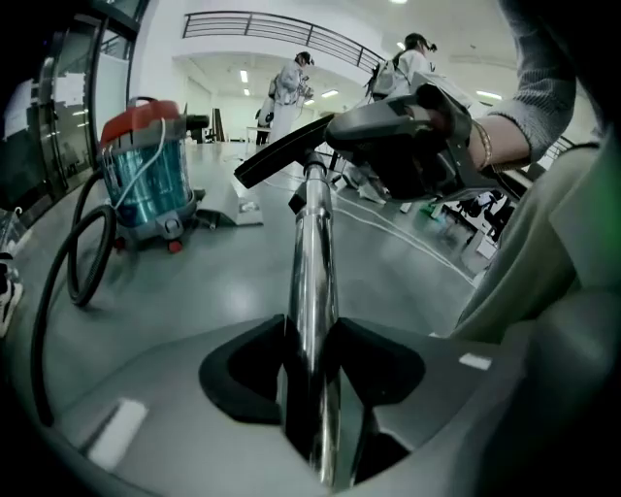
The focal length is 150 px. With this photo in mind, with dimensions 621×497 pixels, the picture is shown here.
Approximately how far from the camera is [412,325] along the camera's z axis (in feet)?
1.19

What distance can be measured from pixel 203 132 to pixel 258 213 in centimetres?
581.5

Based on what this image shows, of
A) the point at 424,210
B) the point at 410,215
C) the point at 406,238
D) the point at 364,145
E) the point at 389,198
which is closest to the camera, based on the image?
the point at 364,145

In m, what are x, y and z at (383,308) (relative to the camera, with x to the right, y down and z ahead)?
(0.223, 0.190, 0.399)

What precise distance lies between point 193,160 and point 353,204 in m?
1.92

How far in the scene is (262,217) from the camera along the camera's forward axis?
61.2 cm

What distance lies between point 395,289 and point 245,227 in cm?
61.6

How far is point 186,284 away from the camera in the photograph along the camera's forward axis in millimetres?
322

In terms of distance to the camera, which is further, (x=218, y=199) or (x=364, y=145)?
(x=218, y=199)

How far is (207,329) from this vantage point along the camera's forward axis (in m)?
0.26

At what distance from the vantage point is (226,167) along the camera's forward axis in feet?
3.96

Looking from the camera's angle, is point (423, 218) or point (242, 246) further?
point (423, 218)

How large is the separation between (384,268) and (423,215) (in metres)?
1.34

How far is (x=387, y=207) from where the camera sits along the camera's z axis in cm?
119.7

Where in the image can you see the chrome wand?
(313,242)

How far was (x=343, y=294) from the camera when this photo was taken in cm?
41.4

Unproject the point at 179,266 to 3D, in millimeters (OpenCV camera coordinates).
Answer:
(-398, 62, 353)

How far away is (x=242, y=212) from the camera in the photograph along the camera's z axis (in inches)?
24.47
